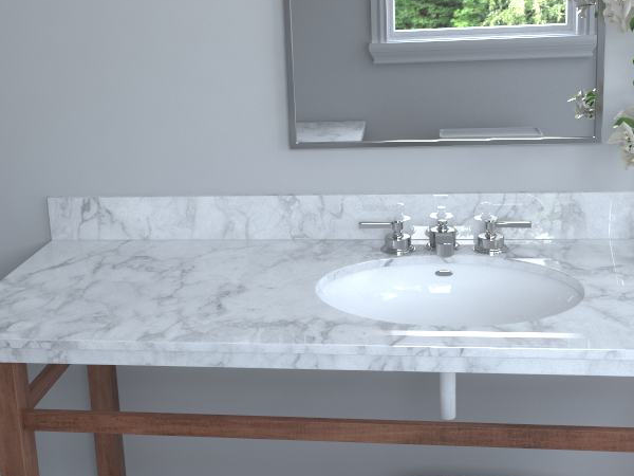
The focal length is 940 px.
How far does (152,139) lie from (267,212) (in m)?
0.33

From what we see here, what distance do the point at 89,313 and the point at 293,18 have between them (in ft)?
2.62

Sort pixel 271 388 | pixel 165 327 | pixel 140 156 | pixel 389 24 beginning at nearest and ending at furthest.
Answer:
pixel 165 327 < pixel 389 24 < pixel 140 156 < pixel 271 388

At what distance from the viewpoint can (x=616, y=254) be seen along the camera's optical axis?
2.07m

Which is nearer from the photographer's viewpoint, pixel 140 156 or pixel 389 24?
pixel 389 24

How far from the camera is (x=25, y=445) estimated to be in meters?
1.83

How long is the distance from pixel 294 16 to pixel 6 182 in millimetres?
841

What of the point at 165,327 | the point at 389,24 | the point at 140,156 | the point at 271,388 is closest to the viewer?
the point at 165,327

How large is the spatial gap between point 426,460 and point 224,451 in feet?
1.69

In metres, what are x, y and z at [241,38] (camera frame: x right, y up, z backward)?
(-0.17, 0.46, -2.14)

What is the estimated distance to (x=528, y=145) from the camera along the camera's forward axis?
2148mm

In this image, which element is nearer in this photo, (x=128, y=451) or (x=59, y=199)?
(x=59, y=199)

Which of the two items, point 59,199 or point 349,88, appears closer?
point 349,88

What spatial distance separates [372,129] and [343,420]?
2.32 ft

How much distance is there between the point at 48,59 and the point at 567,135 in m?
1.22

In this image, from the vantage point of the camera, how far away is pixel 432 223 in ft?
7.23

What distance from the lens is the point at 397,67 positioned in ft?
6.89

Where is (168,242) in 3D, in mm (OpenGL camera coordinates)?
(-361, -12, -2264)

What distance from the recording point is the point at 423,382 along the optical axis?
2345mm

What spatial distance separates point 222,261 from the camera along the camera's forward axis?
6.91 ft

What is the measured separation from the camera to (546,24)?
204 centimetres

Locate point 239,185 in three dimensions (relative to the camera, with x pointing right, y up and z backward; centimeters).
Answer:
(-19, 13, -225)

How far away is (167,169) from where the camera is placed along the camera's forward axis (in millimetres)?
2254
